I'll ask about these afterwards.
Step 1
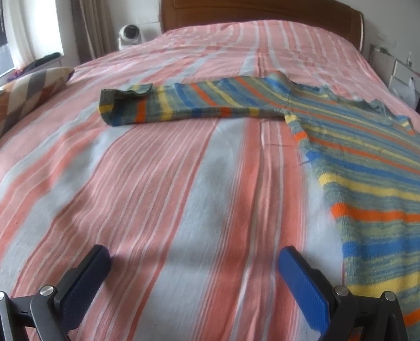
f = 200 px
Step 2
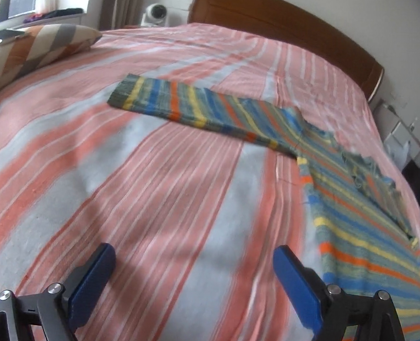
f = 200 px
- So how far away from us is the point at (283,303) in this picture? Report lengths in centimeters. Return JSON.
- {"result_cm": 10.9}
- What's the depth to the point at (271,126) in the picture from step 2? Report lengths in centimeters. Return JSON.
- {"result_cm": 28.3}
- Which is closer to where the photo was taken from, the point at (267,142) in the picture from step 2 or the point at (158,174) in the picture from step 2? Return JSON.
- {"result": "point at (158,174) in the picture from step 2"}
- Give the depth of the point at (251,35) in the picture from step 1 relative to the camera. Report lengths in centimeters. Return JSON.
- {"result_cm": 114.3}
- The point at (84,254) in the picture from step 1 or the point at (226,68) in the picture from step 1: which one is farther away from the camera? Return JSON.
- {"result": "point at (226,68) in the picture from step 1"}
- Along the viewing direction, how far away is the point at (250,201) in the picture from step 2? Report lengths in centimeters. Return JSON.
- {"result_cm": 16.2}
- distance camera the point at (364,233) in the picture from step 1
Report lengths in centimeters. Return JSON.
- {"result_cm": 9.8}
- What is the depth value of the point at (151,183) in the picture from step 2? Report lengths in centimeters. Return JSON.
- {"result_cm": 14.2}
